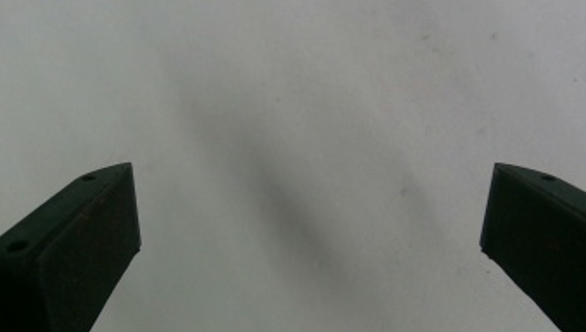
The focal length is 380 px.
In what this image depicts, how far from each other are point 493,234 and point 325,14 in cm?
9.6

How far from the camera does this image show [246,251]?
152mm

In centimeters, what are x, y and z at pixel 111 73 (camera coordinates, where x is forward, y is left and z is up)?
(15.0, 7.5, 3.8)

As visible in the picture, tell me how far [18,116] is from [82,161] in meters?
0.035

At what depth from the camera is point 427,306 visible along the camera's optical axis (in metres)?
0.148

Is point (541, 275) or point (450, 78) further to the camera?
point (450, 78)

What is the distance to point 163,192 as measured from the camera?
0.152 m

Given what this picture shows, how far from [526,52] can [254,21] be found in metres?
0.101

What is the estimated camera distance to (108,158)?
0.153m

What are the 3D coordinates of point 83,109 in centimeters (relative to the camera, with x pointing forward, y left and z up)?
(15.2, 8.8, 2.4)

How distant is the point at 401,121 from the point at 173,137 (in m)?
0.090

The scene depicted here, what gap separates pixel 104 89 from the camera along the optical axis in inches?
5.94

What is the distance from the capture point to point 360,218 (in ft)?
0.484

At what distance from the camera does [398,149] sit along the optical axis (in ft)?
0.474

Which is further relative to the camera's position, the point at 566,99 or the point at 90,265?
the point at 566,99

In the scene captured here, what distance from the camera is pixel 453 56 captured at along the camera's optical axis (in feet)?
0.461

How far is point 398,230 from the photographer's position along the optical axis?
5.78 inches

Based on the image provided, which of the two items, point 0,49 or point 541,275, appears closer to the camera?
point 541,275

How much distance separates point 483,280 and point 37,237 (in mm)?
146

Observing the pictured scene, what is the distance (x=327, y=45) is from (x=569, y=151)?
0.096m

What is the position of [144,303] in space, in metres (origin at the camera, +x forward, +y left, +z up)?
(0.156, 0.063, -0.058)
